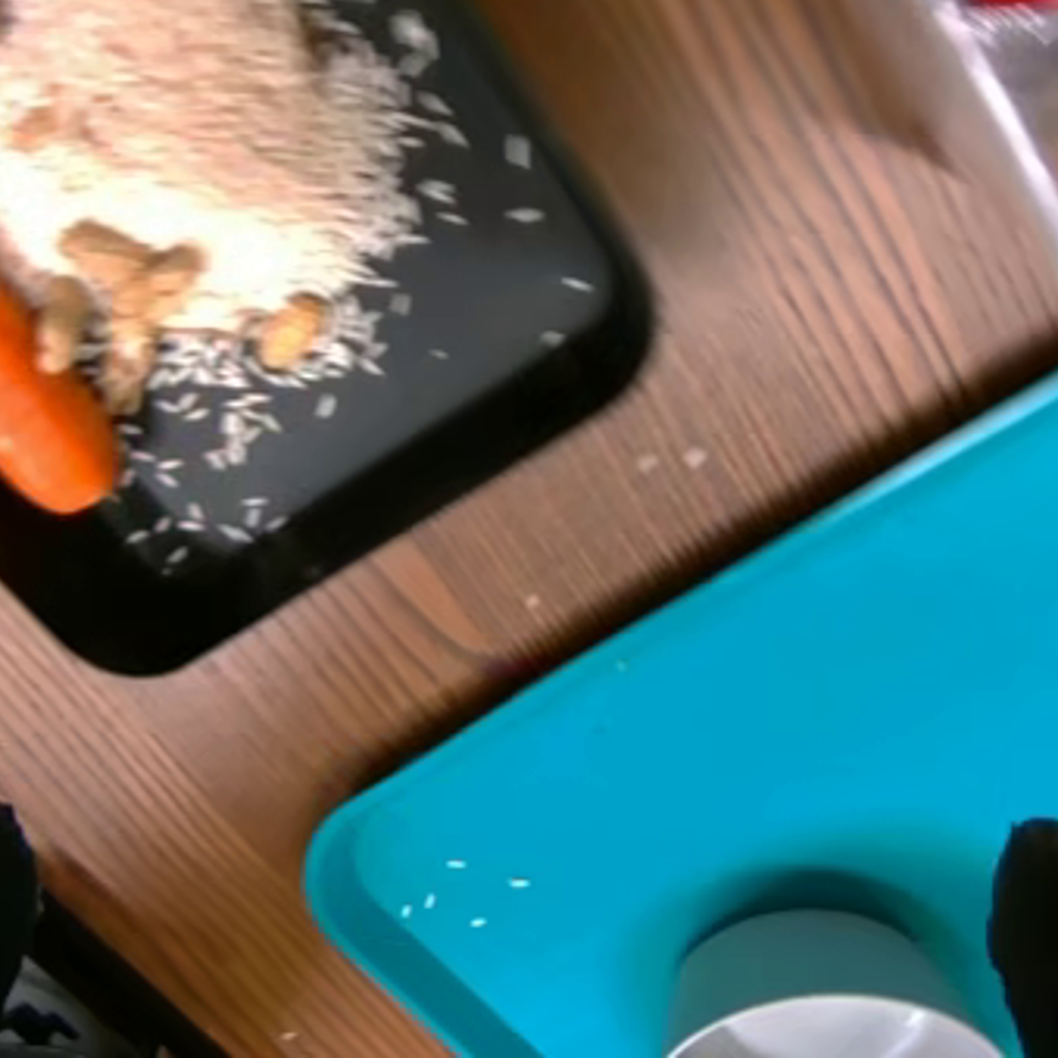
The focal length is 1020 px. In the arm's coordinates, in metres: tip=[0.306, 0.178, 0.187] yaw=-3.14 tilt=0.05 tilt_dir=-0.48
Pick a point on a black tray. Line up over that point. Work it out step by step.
Black tray: at (507, 354)
Spot straight below the gripper: (547, 323)
Error right in the picture ≈ -0.011 m
Error up in the picture ≈ -0.009 m
Picture right, in the arm's axes = (cos(yaw), sin(yaw)) = (cos(-3.14), sin(-3.14)) = (-1.000, -0.002)
Picture up, in the arm's axes = (-sin(yaw), cos(yaw)) = (0.002, -1.000)
Move = error right * picture right + error up * picture up = -0.011 * (-1.000, -0.002) + (-0.009) * (0.002, -1.000) = (0.011, 0.009) m
Goal = tip + move = (0.306, 0.178) + (0.011, 0.009) = (0.317, 0.187) m
Distance to move = sqrt(0.011^2 + 0.009^2) = 0.014 m
Lined up already (within 0.02 m)? 0.014 < 0.02, so yes
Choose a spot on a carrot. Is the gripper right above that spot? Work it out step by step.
Carrot: at (29, 413)
Spot straight below the gripper: (547, 323)
Error right in the picture ≈ -0.132 m
Error up in the picture ≈ -0.020 m
Picture right, in the arm's axes = (cos(yaw), sin(yaw)) = (cos(-3.14), sin(-3.14)) = (-1.000, -0.002)
Picture up, in the arm's axes = (-sin(yaw), cos(yaw)) = (0.002, -1.000)
Move = error right * picture right + error up * picture up = -0.132 * (-1.000, -0.002) + (-0.020) * (0.002, -1.000) = (0.132, 0.020) m
Goal = tip + move = (0.306, 0.178) + (0.132, 0.020) = (0.438, 0.198) m
Distance to move = sqrt(0.132^2 + 0.020^2) = 0.134 m
Lined up (within 0.02 m)? 0.134 >= 0.02, so no
